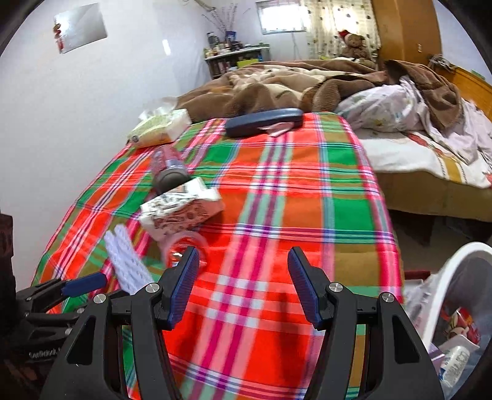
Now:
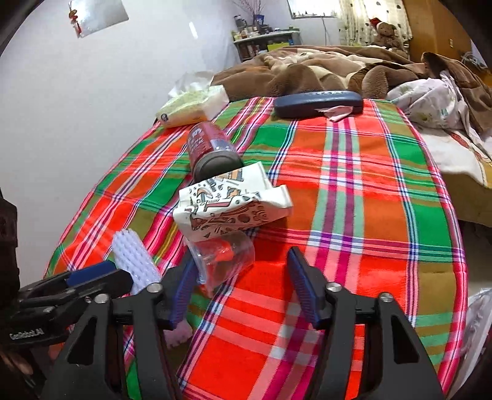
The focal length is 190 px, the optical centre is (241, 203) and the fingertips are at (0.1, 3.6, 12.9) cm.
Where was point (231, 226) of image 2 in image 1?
[182, 224]
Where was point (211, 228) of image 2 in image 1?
[168, 227]
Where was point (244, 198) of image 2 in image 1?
[188, 199]
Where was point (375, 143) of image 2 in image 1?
[307, 152]
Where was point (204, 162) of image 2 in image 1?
[161, 177]
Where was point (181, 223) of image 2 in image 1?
[146, 224]
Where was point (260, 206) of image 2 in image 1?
[199, 203]
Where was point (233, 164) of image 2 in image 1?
[184, 179]
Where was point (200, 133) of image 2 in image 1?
[160, 154]
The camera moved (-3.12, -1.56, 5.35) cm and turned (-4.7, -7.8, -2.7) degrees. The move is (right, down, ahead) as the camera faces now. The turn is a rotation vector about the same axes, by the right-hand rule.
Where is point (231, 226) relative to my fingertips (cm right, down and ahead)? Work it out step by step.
Same point in image 1: (182, 224)
Lens distortion: too large to triangulate
Estimated depth ≈ 12.3 cm
Right of the camera = (x - centre x) * depth / focal length = (231 - 241) * 12.3 / 190 = -0.6 cm
Down from the camera = (y - centre y) * depth / focal length = (226 - 203) * 12.3 / 190 = 1.5 cm
From the fingertips = (right, down, depth) - fingertips = (-0.6, 1.5, 12.3) - (0.1, 3.6, 12.9) = (-0.7, -2.1, -0.6) cm
Between the fingers? no
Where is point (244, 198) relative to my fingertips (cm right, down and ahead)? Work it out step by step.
Same point in image 1: (188, 199)
Lens distortion: too large to triangulate
Estimated depth ≈ 11.4 cm
Right of the camera = (x - centre x) * depth / focal length = (244 - 241) * 11.4 / 190 = 0.2 cm
Down from the camera = (y - centre y) * depth / focal length = (198 - 203) * 11.4 / 190 = -0.3 cm
From the fingertips = (right, down, depth) - fingertips = (0.2, -0.3, 11.4) - (0.1, 3.6, 12.9) = (0.1, -3.9, -1.5) cm
Between the fingers? no
